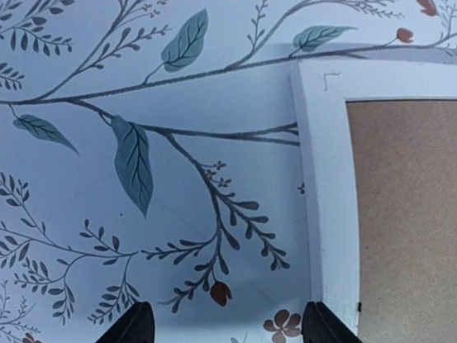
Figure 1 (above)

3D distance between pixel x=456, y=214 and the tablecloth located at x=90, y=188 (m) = 0.156
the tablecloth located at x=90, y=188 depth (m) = 0.105
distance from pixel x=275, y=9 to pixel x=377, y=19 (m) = 0.051
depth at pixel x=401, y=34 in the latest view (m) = 0.107
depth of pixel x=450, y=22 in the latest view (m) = 0.107
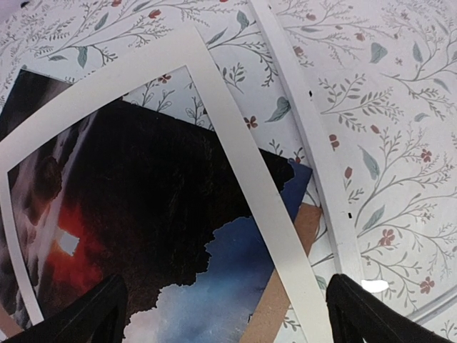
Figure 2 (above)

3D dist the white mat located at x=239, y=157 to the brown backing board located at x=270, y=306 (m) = 0.121
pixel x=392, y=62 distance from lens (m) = 0.196
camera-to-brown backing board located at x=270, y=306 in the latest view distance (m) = 0.168
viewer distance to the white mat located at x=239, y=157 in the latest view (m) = 0.191
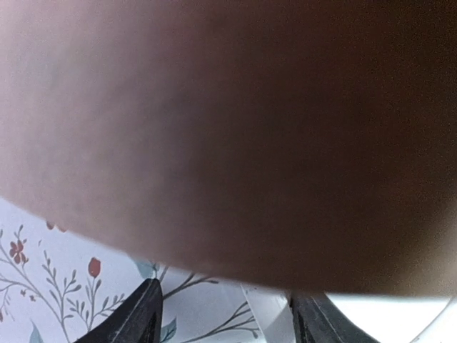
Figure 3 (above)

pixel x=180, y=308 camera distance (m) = 0.096
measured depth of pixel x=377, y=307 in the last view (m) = 0.112
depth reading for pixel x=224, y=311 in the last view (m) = 0.098
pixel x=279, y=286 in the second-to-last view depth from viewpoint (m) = 0.170
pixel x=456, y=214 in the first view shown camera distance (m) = 0.094
